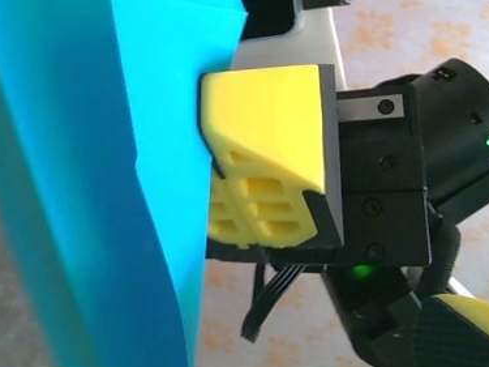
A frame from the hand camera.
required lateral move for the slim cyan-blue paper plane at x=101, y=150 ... Left.
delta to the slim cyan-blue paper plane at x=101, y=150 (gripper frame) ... Left by 0.6 inches; up by 1.1 inches; forward by 0.4 inches.
